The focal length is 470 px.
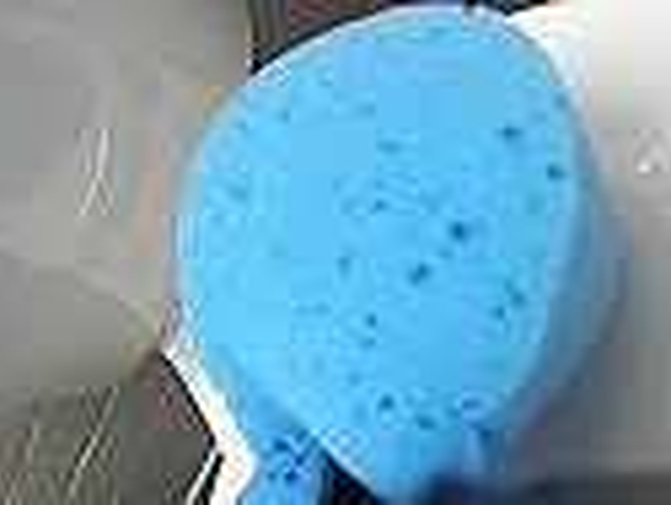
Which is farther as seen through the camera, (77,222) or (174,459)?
(174,459)

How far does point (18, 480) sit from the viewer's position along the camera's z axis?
1.883ft

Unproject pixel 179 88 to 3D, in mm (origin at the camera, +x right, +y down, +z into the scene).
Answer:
(-94, -99, 278)

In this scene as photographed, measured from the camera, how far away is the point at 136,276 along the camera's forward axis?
0.300 meters

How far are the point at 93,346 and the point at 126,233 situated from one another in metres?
0.091

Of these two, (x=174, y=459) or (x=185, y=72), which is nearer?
(x=185, y=72)

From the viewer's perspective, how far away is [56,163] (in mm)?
242

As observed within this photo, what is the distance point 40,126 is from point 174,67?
84 millimetres

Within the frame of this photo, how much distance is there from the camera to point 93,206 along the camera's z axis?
26.2cm

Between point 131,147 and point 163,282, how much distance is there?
3.79 inches

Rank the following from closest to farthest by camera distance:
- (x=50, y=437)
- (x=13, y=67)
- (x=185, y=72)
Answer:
(x=13, y=67)
(x=185, y=72)
(x=50, y=437)

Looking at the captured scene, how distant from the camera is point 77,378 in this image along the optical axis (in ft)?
1.068

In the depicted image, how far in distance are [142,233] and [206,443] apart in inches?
23.83

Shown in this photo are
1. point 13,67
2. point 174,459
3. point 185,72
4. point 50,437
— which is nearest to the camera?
point 13,67

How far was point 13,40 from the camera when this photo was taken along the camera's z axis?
0.697 ft

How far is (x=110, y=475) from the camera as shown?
0.677m

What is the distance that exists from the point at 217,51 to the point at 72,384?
0.836 feet

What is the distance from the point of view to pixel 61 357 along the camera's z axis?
0.303 m

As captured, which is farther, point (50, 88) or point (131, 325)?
point (131, 325)

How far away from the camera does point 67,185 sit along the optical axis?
0.818 feet

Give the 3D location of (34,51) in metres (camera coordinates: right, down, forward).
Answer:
(-0.148, -0.100, 0.220)

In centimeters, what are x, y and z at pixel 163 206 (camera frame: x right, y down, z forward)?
(-11.0, -2.9, 29.2)

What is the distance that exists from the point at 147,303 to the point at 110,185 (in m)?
0.091
